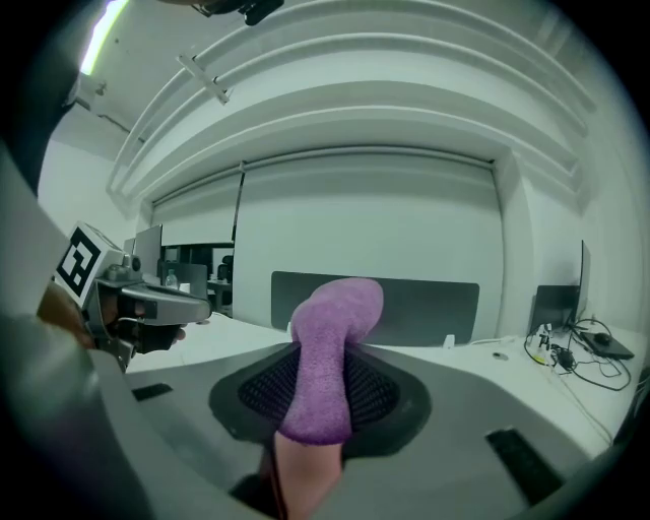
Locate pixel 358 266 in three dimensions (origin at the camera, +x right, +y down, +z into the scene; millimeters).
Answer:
(170, 8, 780)

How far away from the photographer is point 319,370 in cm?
8.6

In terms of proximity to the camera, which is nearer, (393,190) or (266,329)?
(266,329)

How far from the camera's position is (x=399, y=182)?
2.415ft

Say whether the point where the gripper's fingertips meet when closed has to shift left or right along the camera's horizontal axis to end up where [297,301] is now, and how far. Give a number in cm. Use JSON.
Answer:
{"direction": "left", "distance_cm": 9.6}

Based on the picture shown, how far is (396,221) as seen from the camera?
74.0 centimetres

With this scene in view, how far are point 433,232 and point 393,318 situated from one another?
53.0cm

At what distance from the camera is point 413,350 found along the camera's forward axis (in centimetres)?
45.2

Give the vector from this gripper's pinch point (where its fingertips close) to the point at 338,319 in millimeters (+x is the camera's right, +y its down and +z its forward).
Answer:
(17, -13, 2)

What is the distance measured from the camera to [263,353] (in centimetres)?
8.2

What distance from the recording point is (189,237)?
107.8cm

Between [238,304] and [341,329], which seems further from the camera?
[238,304]

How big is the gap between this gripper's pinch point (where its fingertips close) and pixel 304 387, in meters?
0.035

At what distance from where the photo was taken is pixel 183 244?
1.099m

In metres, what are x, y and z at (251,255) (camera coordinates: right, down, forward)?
(-0.468, -0.062, 0.920)

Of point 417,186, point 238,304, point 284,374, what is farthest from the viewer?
point 238,304

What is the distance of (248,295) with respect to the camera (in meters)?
0.922

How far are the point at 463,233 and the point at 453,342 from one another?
1.916 feet

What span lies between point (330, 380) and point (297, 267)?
78.7 centimetres

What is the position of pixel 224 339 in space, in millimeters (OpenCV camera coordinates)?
(-358, 267, 462)

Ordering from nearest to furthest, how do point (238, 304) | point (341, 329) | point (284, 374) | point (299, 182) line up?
point (284, 374) → point (341, 329) → point (299, 182) → point (238, 304)

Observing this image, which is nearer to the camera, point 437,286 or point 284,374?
point 284,374

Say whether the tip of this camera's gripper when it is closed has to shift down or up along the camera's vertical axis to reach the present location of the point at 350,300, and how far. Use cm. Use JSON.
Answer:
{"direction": "up", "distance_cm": 2.4}

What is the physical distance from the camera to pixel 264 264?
2.944 ft

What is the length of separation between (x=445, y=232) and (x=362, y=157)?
2.052 feet

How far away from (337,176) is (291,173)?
296mm

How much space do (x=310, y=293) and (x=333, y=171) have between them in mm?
713
